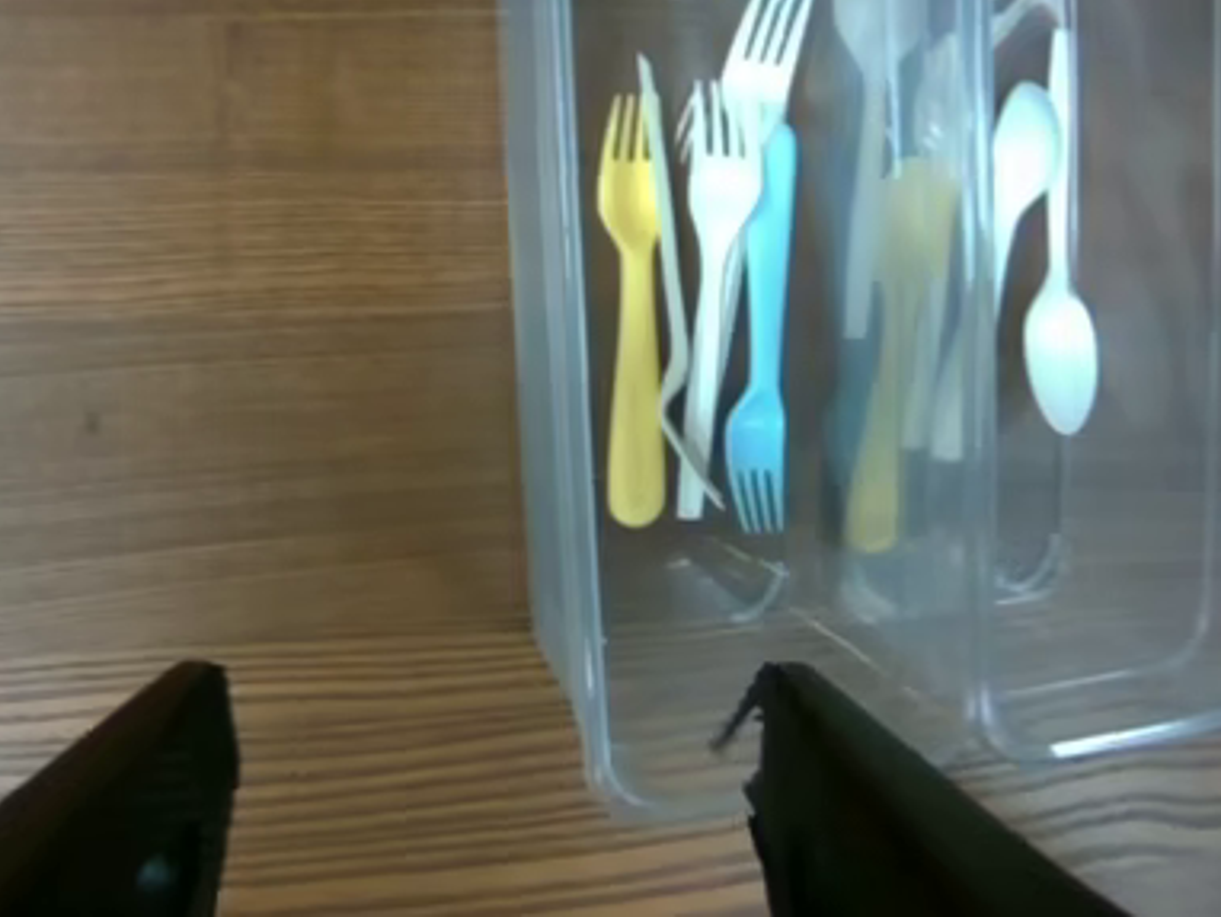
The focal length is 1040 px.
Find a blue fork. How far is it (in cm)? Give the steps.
Location: (768, 234)
Edge pixels: (754, 532), (767, 142)
Size in the image = √((767 − 754)² + (532 − 142)²) = 390 px
True size ≈ 15.5 cm
Depth = focal length × true size ÷ size in the image = 1040 × 15.5 ÷ 390 = 41.3 cm
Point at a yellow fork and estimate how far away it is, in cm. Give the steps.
Location: (624, 186)
Edge pixels: (625, 97), (639, 525)
Size in the image = √((639 − 625)² + (525 − 97)²) = 428 px
True size ≈ 16.4 cm
Depth = focal length × true size ÷ size in the image = 1040 × 16.4 ÷ 428 = 39.9 cm
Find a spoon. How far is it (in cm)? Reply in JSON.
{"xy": [1059, 337], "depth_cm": 43.3}
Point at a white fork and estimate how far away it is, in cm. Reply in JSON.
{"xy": [727, 180], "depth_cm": 40.1}
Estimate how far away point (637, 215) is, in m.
0.394
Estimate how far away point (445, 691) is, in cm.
39.4
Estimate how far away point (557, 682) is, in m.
0.403
